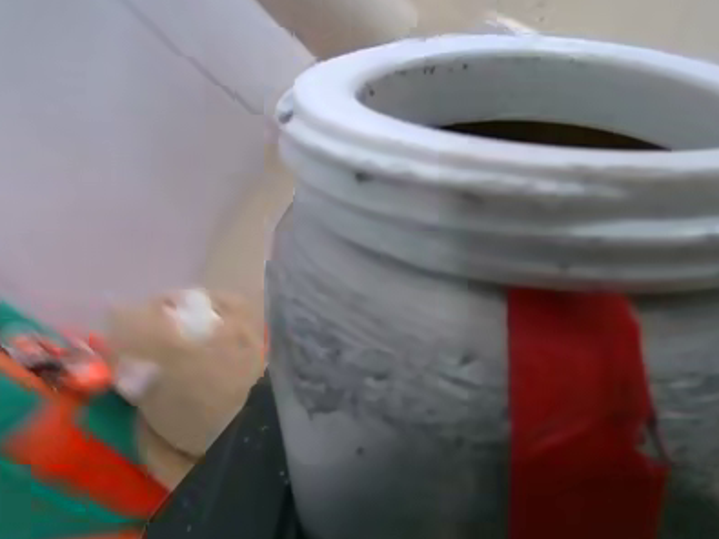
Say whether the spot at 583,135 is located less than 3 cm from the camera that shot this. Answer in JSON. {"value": false}
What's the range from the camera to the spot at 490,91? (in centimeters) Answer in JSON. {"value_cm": 6.9}
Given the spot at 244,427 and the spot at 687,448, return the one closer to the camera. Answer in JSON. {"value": "spot at 687,448"}
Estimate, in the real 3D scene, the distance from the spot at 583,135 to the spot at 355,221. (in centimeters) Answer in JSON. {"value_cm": 2.7}
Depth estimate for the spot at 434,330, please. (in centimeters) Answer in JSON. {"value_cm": 5.2}
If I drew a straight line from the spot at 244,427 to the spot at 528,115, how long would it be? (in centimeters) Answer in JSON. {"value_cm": 4.2}
